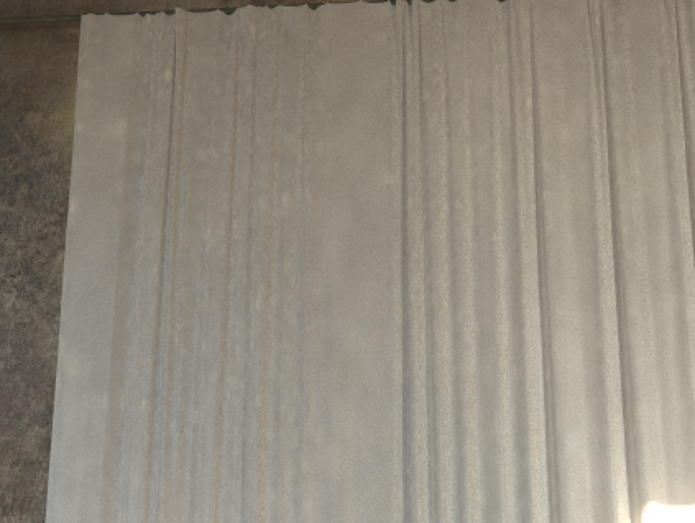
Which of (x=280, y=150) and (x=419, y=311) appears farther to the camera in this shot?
(x=280, y=150)

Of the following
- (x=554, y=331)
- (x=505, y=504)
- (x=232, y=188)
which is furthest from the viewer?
(x=232, y=188)

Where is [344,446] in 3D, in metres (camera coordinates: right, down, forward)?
(-0.02, 1.29, 10.18)

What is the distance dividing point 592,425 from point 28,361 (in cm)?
416

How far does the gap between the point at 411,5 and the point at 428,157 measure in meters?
1.41

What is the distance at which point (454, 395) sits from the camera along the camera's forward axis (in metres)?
10.4

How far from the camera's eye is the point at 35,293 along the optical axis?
36.3 feet

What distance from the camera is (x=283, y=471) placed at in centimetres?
1011

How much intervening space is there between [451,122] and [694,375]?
8.86ft

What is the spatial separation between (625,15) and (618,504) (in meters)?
4.01

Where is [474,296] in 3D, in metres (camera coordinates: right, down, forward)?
(0.92, 0.27, 10.77)

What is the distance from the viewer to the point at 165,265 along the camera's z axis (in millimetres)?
11001

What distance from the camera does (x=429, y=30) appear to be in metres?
11.9

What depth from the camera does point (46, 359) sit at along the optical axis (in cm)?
1080

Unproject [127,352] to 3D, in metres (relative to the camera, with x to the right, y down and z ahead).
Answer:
(-1.62, 0.66, 10.69)

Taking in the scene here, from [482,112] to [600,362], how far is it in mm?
2246

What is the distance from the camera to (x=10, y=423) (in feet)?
34.6

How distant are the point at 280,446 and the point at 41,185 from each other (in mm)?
2997

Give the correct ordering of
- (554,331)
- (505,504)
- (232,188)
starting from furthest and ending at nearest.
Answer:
1. (232,188)
2. (554,331)
3. (505,504)

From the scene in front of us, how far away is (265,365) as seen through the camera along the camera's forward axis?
10.5 m

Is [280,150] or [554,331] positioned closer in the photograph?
[554,331]

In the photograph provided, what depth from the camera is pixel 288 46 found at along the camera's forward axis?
467 inches

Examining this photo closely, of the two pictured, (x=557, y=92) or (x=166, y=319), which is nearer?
(x=166, y=319)
